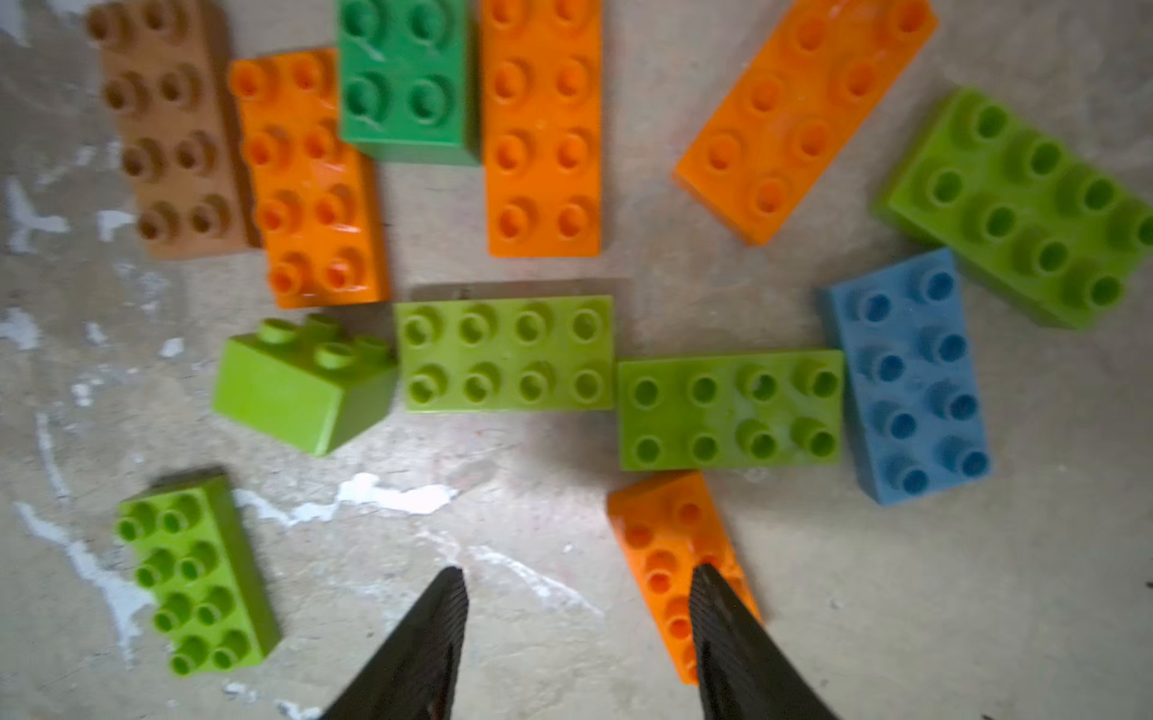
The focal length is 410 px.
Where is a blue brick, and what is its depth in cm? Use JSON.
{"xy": [907, 380], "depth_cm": 11.3}
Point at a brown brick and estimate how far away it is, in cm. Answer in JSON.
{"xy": [166, 125], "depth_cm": 11.5}
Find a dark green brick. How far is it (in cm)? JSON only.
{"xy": [406, 75], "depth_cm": 10.0}
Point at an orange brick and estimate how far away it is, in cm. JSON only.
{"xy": [667, 542], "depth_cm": 12.4}
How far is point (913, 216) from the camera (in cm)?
10.6
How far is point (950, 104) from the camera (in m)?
0.102
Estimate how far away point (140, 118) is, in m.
0.116
